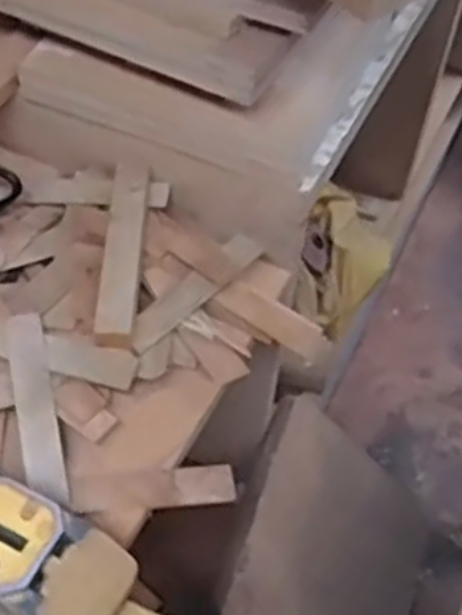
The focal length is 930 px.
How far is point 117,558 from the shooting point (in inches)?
25.77

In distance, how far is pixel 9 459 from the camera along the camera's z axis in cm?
79.1

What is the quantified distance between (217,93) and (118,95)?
12.3 centimetres

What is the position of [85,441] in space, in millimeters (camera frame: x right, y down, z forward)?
(-129, 119, 816)

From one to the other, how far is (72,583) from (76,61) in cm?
54.6

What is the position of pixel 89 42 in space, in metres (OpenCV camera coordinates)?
(-0.142, -0.265, 0.926)

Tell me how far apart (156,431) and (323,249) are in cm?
70.9

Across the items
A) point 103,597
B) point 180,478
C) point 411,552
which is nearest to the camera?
point 103,597

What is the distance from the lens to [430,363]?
1890 mm

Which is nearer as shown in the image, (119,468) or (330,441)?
(119,468)

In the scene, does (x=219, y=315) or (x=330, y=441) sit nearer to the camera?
(x=219, y=315)

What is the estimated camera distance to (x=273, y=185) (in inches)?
35.83

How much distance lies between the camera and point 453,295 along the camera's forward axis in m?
1.999

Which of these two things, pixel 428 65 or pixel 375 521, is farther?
pixel 428 65

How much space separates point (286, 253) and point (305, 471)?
38.4 cm

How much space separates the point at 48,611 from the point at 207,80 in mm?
490

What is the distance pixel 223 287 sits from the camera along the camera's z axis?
910 mm

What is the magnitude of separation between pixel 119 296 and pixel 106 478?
0.166 m

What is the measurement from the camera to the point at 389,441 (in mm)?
1803

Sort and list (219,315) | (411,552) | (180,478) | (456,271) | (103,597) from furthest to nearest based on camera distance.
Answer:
1. (456,271)
2. (411,552)
3. (219,315)
4. (180,478)
5. (103,597)

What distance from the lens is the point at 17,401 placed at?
808 millimetres

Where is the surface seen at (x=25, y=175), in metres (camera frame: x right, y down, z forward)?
(-0.231, -0.149, 1.032)

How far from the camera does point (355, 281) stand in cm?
147.5
